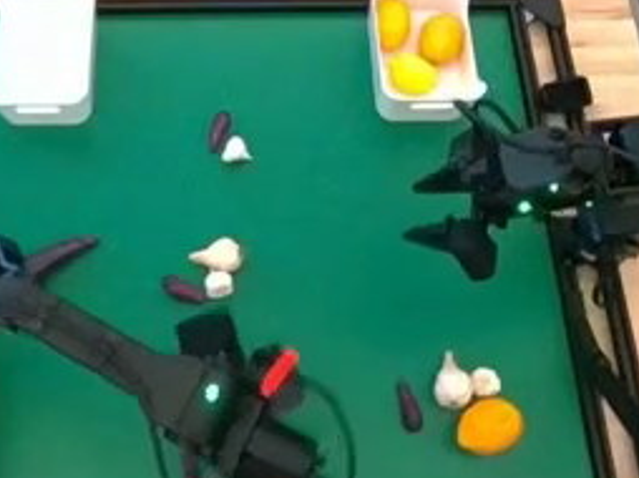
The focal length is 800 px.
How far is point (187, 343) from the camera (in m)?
0.846
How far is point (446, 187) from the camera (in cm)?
92.7
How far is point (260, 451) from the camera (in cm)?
69.7
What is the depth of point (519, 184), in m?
0.806
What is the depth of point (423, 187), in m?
0.935
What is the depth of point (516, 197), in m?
0.815
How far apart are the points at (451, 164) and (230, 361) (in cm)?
31.2
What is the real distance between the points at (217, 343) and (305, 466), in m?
0.181
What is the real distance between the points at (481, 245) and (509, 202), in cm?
5.9
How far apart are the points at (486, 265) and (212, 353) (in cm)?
29.5
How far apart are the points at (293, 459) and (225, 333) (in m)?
0.173
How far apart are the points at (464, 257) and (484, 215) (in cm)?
6.3
